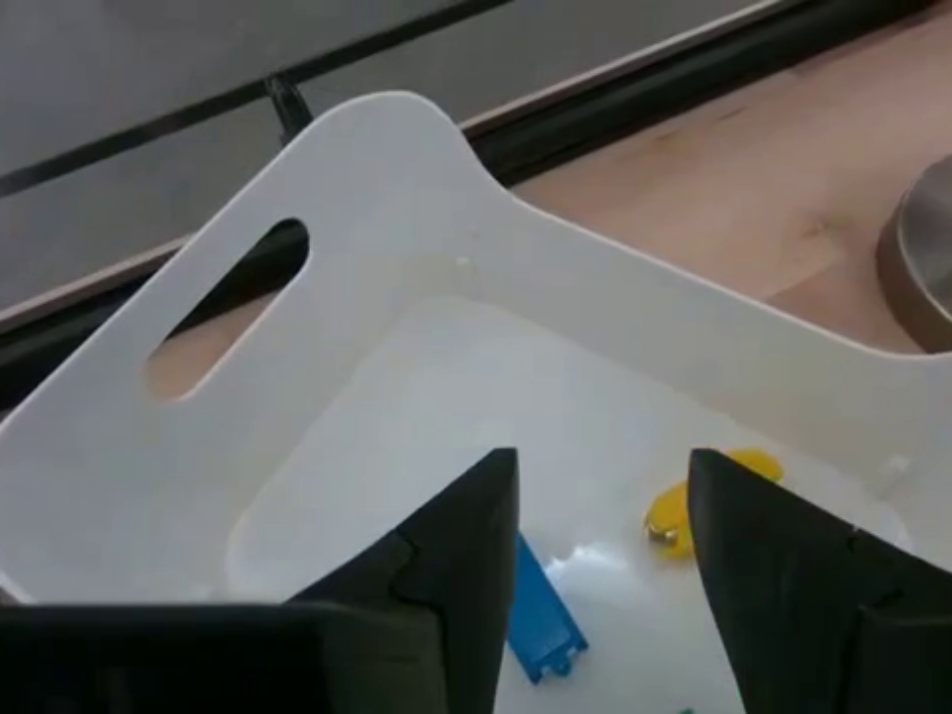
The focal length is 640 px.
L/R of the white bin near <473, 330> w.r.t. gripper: Left.
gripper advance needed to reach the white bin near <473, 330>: 0.12 m.
